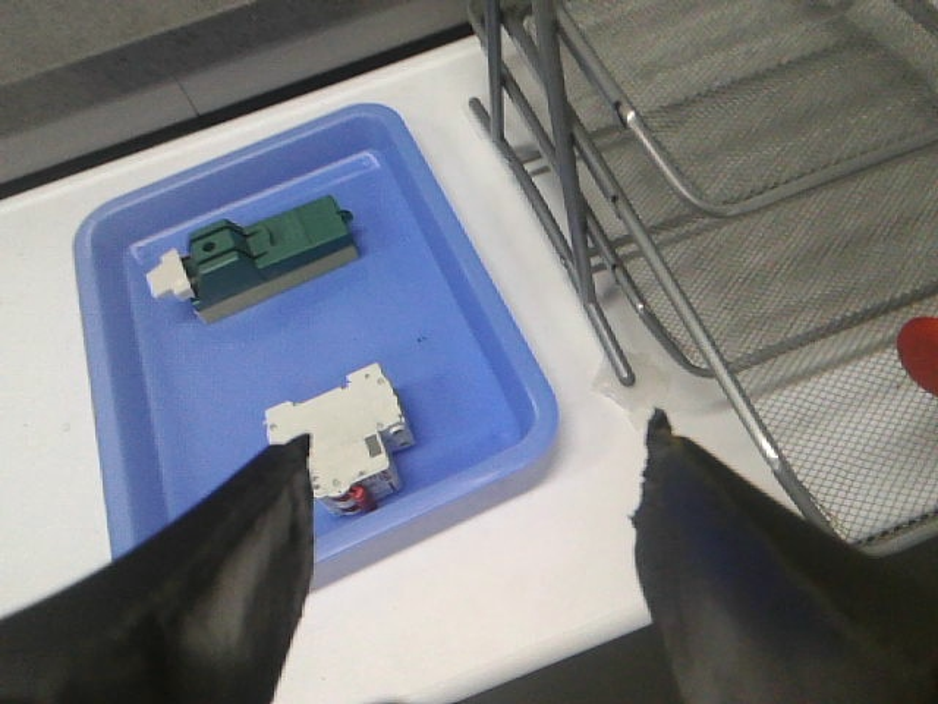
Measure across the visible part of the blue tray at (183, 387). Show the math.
Physical size ≈ 25.8 cm
Edge pixels: (97, 429), (485, 274)
Apparent size = √((485 − 97)² + (429 − 274)²) = 418 px
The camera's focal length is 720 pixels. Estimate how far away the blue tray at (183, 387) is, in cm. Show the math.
Distance = focal length × physical size / apparent size = 720 × 25.8 / 418 = 44.4 cm
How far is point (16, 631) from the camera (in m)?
0.064
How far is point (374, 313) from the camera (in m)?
0.491
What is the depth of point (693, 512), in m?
0.095
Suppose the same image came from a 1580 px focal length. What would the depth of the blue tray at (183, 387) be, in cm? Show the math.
Distance = focal length × physical size / apparent size = 1580 × 25.8 / 418 = 97.5 cm
